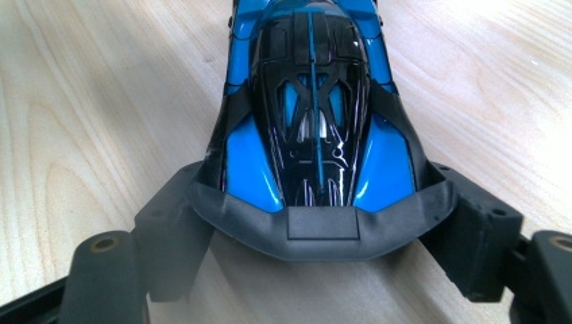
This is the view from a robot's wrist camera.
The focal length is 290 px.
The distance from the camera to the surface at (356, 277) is 0.094m.
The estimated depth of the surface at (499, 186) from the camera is 0.109m.
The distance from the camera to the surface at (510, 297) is 0.079m.
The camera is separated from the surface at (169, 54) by 0.150m.
